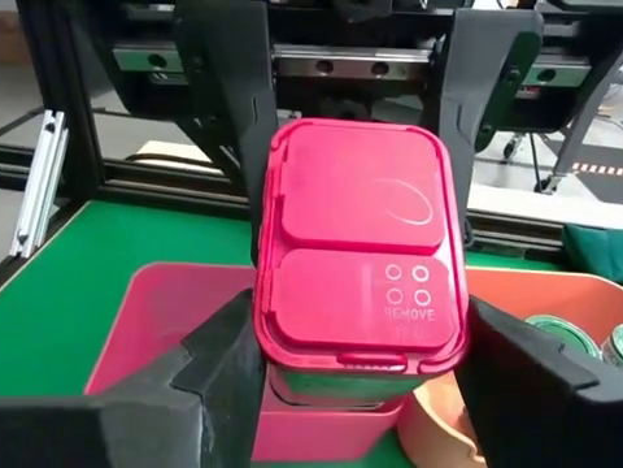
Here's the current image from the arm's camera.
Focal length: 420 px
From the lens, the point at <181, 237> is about 0.461 m away.
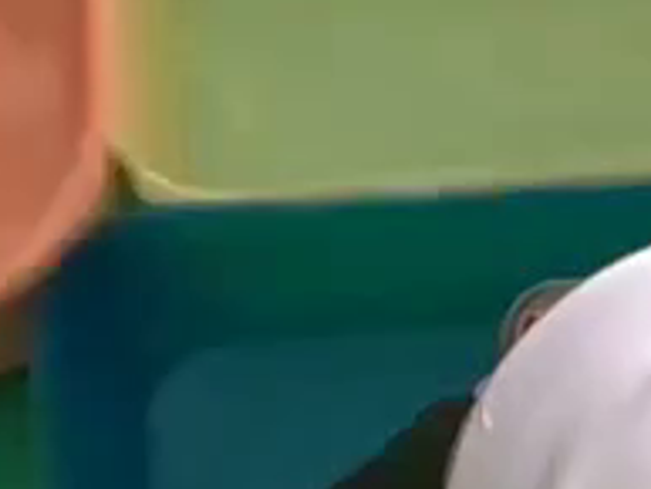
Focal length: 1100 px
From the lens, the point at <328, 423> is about 0.256 m away.
